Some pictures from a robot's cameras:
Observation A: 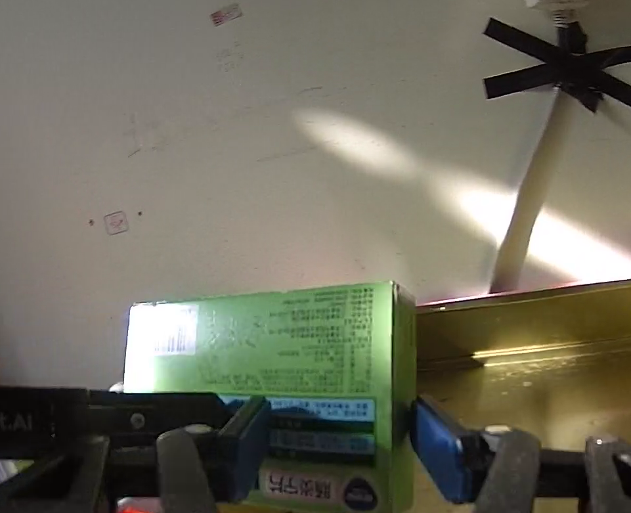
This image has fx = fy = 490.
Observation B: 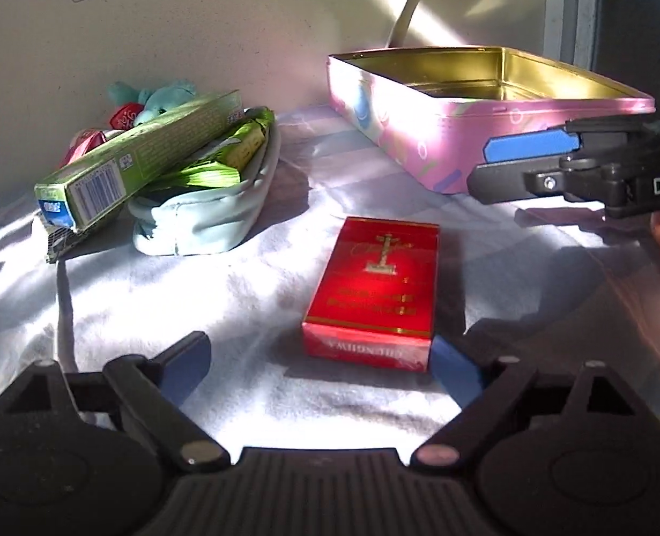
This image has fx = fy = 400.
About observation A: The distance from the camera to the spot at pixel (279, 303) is 15cm.
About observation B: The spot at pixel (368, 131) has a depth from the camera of 39cm.
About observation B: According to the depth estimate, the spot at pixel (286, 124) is 45cm from the camera.
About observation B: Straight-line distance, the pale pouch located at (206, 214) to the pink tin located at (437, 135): 17cm.
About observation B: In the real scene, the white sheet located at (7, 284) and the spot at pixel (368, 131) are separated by 36cm, point to point.
